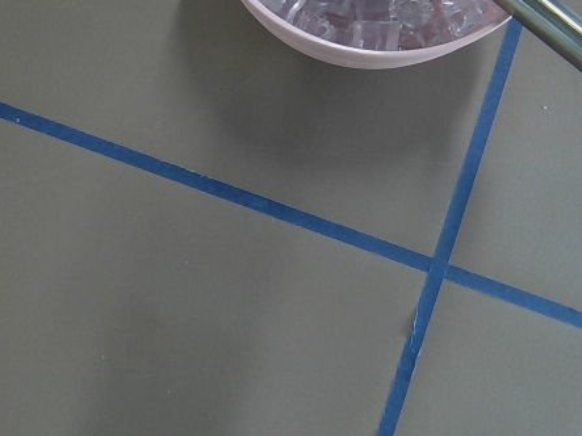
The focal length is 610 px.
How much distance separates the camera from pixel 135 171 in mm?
389

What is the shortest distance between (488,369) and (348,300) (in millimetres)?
95

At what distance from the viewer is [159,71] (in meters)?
0.395

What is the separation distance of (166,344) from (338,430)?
11.8 cm

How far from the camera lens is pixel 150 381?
0.378 m

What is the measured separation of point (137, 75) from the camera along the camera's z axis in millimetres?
394

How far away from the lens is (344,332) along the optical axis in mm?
387

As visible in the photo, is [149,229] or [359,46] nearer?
[359,46]

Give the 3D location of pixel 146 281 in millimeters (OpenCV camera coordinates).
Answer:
(-91, 40, 383)

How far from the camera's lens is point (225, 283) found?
1.265 ft

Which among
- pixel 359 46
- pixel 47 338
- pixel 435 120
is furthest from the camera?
pixel 435 120

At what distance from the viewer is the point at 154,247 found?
0.385 m

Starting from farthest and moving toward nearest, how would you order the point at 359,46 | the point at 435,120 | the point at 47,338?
the point at 435,120 > the point at 47,338 > the point at 359,46

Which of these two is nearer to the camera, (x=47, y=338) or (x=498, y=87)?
(x=47, y=338)

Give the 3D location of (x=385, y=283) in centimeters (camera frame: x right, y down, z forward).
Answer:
(6.0, 4.1, 39.1)

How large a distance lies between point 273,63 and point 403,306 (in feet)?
0.587

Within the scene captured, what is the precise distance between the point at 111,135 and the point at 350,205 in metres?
0.163

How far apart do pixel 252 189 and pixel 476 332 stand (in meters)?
0.166

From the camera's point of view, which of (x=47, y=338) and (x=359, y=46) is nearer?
(x=359, y=46)

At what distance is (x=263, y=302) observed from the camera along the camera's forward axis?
1.265ft

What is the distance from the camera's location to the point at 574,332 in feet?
1.293

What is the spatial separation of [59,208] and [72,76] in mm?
88

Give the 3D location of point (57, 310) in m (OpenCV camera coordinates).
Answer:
(-0.147, 0.058, 0.378)
